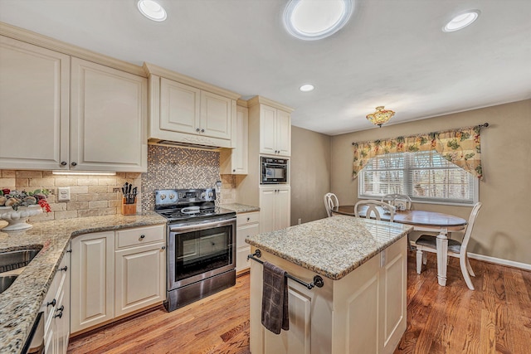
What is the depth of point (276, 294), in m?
1.139
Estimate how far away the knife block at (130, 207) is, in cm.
220.5
